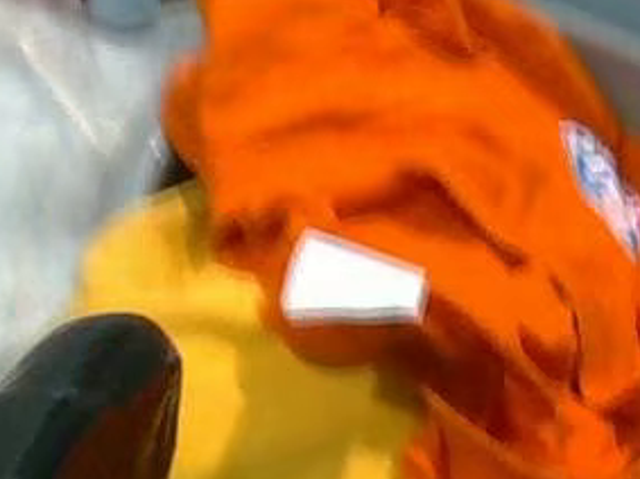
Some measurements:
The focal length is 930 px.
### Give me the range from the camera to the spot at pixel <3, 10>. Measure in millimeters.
Roughly 1178 millimeters.

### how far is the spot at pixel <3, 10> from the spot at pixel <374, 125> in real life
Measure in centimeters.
Estimated: 96.1 centimeters.

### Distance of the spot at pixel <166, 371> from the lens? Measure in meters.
Estimated at 0.098 meters.

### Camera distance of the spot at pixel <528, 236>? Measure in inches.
Its depth is about 13.0 inches.

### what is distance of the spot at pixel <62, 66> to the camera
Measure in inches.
Roughly 45.3 inches from the viewpoint.

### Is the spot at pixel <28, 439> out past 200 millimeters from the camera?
no

